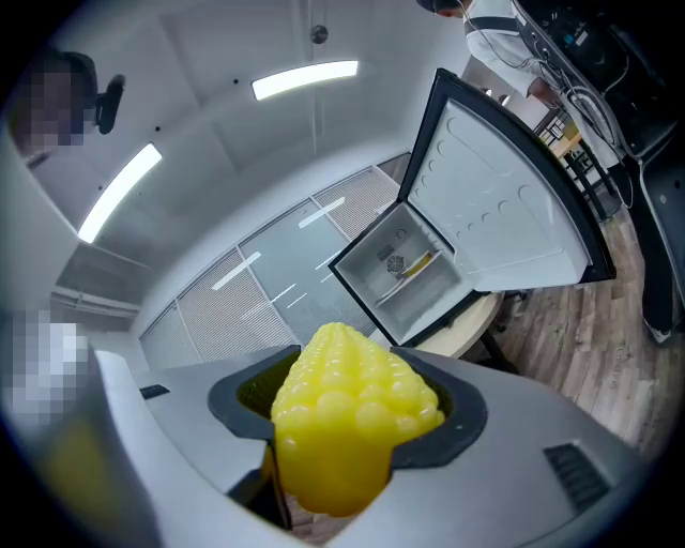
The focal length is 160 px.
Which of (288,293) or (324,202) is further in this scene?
(324,202)

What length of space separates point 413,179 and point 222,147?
2605mm

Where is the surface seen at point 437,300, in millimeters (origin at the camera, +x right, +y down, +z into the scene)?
(412, 135, 651)

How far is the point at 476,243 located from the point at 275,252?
1796mm

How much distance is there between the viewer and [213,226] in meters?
1.800

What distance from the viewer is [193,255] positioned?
1.685 meters

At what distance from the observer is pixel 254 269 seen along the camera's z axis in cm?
168.1

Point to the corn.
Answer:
(348, 423)

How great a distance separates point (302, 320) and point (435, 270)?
1305 millimetres

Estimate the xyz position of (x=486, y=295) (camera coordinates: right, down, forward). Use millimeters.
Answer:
(502, 93, 458)

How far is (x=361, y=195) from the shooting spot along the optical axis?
2.011m

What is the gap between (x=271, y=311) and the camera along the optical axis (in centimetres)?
156.4

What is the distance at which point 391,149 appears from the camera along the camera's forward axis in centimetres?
231.6

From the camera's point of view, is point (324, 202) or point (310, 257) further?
point (324, 202)

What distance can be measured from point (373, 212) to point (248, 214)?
1598mm

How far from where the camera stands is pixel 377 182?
208.9 cm

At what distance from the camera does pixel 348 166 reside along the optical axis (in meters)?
2.141

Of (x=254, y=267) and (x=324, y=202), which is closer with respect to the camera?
(x=254, y=267)
